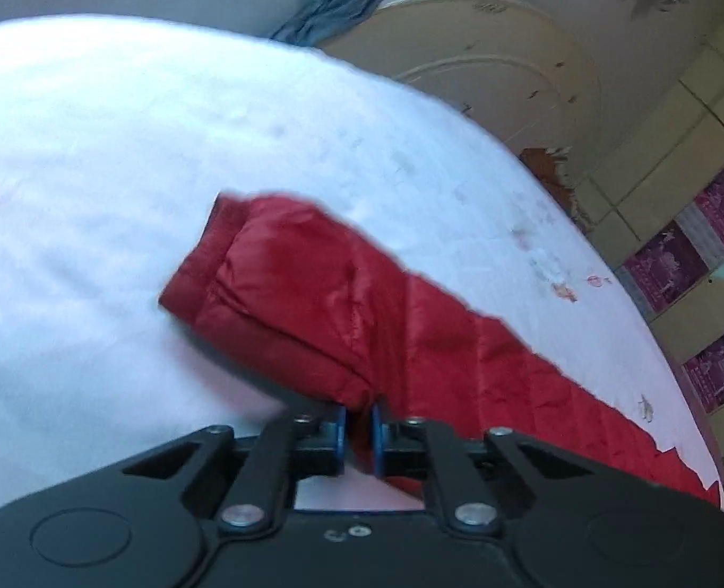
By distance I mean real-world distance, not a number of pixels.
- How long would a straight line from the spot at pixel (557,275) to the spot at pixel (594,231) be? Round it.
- 211 centimetres.
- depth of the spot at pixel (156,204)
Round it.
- 17 centimetres.
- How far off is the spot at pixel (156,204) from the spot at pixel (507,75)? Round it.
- 122 centimetres.
